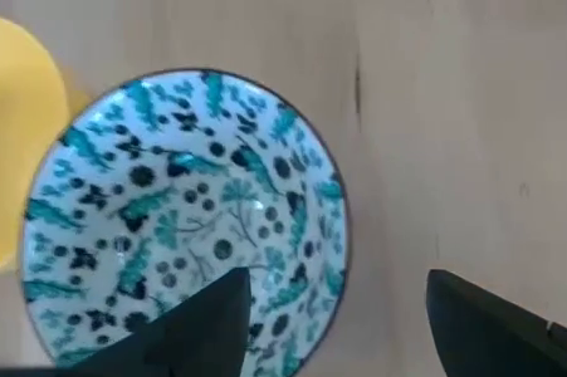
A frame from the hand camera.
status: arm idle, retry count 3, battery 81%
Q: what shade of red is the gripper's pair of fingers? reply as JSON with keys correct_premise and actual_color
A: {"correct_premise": false, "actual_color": "black"}
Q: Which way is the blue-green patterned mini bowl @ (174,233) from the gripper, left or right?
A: Hmm, left.
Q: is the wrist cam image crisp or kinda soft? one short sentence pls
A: It's soft and a bit blurry, with fine detail smeared.
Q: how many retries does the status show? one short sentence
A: The status shows a retry count of 3.
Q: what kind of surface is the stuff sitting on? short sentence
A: It's a pale, light-brown surface that looks like wood.
